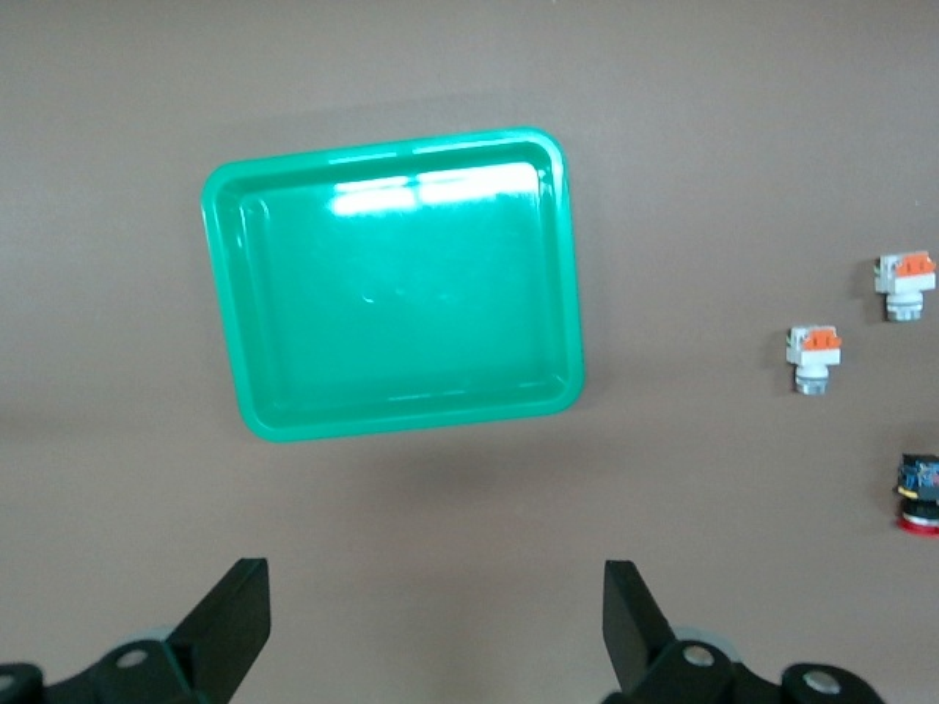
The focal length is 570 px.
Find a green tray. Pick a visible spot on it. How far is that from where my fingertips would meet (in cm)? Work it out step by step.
Where the fingertips would meet: pixel (438, 573), depth ≈ 16.4 cm
Green tray: pixel (396, 279), depth ≈ 54.8 cm
Forward = object depth - fingertip depth = 54.8 - 16.4 = 38.4 cm
Right of the fingertips ≈ -6.4 cm
Down from the fingertips ≈ -13.8 cm
Distance = √(forward² + right² + down²) = √(38.4² + (-6.4)² + (-13.8)²) = 41.3 cm
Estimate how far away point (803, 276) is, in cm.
54.7
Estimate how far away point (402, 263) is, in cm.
54.5
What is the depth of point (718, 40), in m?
0.511
